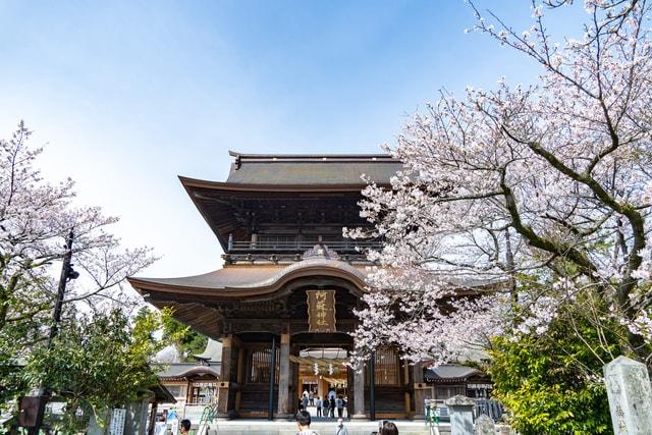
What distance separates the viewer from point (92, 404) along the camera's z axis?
699 centimetres

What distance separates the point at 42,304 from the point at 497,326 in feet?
31.9

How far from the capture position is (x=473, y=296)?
12094mm

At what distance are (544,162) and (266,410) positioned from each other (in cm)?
1085

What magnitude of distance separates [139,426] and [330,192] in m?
8.35

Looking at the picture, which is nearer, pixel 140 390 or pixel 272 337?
pixel 140 390

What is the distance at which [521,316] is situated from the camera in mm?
7406

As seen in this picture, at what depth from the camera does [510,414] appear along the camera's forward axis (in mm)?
8242

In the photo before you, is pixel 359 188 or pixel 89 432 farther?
pixel 359 188

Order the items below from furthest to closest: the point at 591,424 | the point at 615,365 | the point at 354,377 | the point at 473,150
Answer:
the point at 354,377 > the point at 473,150 > the point at 591,424 > the point at 615,365

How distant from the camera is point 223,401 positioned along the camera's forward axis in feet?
41.2

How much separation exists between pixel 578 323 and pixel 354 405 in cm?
743

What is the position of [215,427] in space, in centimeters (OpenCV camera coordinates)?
(-283, 538, 1111)

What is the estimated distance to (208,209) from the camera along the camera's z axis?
1598 centimetres

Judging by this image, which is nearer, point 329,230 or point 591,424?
point 591,424

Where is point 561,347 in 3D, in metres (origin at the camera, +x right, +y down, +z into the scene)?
(3.75, 2.07, 6.89)

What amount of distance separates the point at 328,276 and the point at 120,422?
595 cm

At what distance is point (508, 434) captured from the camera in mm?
10000

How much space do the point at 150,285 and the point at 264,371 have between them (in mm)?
5035

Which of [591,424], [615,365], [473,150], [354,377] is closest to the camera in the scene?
[615,365]

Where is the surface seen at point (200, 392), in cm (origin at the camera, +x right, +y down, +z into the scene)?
(-883, 1230, 3044)

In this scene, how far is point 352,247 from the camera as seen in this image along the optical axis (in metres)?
14.5

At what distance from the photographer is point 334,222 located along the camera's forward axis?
15.3 metres
